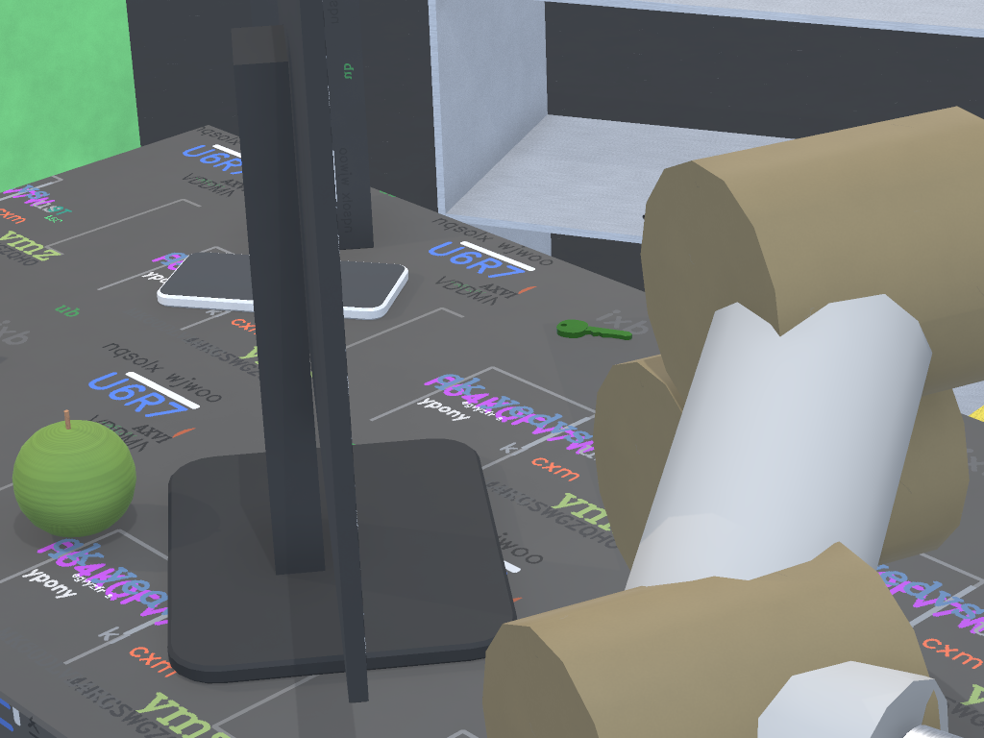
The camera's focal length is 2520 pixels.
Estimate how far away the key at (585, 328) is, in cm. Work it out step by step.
True size: about 3.7 cm
Endpoints: (556, 328), (617, 330)
Size in pixels = sqrt((617 - 556)^2 + (330 - 328)^2) = 61 px
Distance = focal length * true size / size in pixels = 2520 * 3.7 / 61 = 152.9 cm
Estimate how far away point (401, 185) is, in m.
3.456
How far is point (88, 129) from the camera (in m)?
1.960
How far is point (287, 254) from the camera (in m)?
1.195
